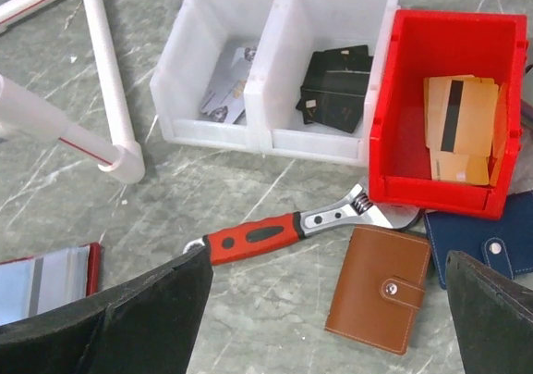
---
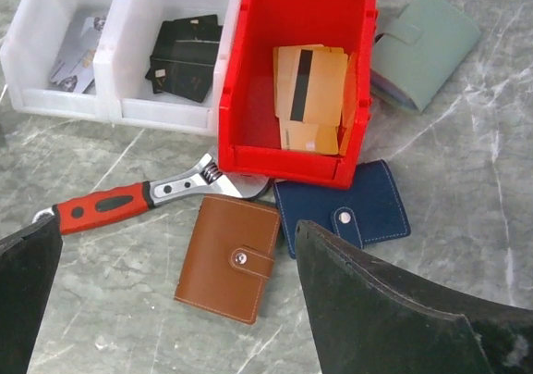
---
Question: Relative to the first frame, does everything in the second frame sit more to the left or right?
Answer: Left.

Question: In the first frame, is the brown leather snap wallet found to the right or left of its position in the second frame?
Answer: Right.

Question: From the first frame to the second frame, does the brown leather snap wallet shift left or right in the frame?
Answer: Left.

